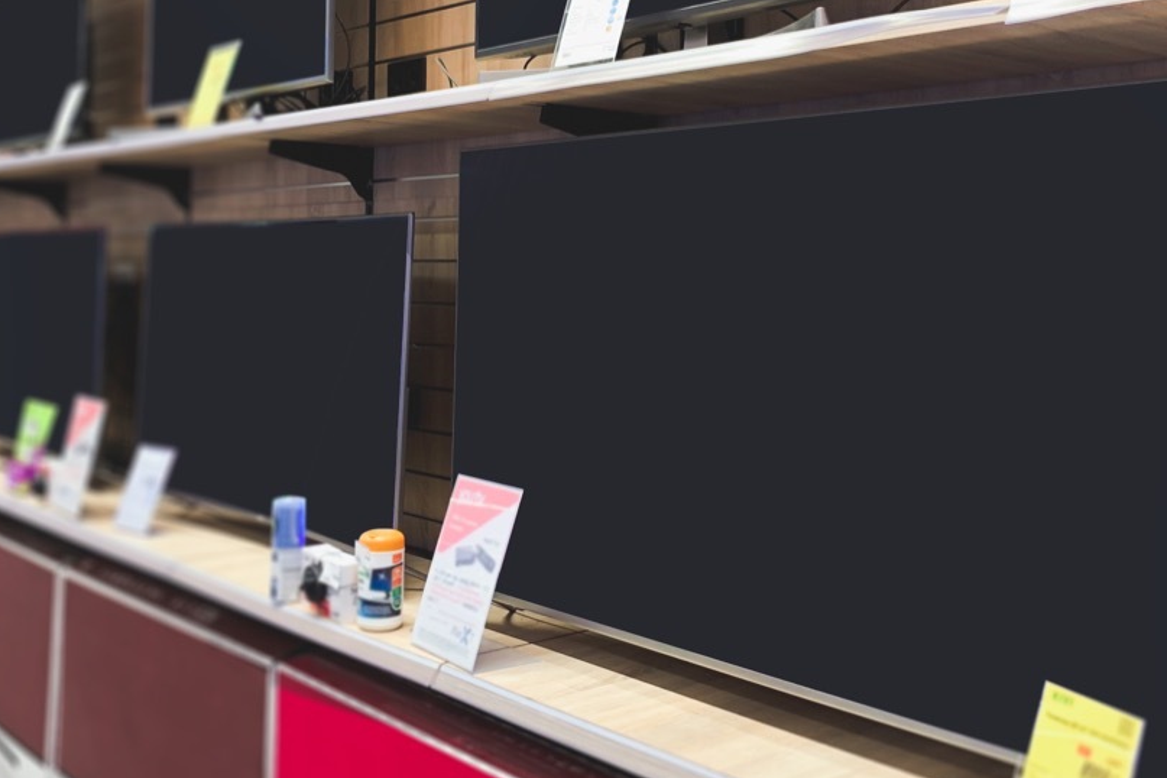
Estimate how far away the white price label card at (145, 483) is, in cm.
232.2
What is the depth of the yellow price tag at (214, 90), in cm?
236.3
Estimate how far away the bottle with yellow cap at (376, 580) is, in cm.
161.8
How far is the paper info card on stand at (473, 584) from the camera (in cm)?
150.4
